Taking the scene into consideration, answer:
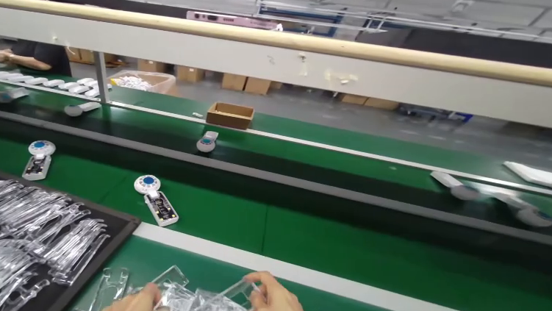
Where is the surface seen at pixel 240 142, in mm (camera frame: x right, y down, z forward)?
(-147, -76, 972)

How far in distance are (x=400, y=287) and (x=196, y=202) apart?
19.03 inches

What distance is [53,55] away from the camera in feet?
3.54

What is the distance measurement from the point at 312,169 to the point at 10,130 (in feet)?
4.11

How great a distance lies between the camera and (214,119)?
99.9 cm

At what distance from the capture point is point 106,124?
967 millimetres

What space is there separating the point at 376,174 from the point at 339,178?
156 mm

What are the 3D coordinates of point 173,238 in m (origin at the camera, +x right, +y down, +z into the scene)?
(-0.217, 0.239, 0.471)

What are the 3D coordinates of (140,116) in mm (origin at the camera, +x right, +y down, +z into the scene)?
(-665, -259, 1006)

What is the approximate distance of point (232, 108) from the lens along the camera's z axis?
1.16 meters

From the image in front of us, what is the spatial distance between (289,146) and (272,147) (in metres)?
0.07

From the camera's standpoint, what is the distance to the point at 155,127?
0.96 m

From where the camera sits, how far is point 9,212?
0.34 metres

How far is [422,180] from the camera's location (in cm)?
112.2

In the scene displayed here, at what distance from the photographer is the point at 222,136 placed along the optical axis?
38.15 inches

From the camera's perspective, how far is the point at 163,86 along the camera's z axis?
1455 millimetres
